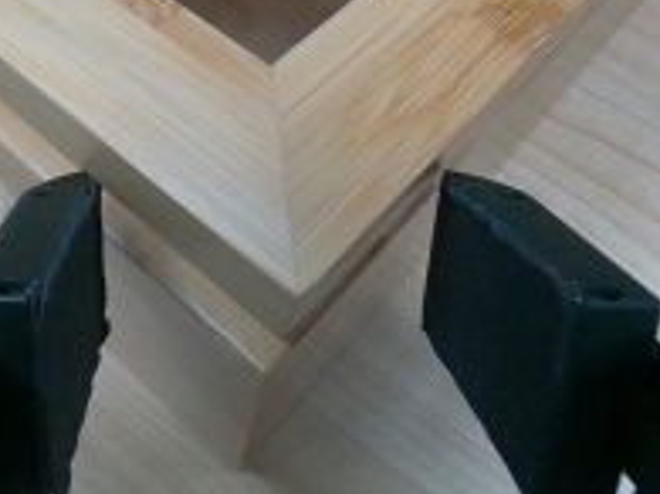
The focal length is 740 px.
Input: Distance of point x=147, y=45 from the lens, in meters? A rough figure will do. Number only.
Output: 0.10
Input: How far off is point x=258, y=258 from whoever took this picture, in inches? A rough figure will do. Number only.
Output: 3
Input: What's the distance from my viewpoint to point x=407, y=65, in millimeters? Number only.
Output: 100
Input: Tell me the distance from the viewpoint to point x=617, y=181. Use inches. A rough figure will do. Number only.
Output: 9
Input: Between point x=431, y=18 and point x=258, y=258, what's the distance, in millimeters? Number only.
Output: 47
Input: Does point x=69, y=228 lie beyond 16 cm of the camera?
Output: no
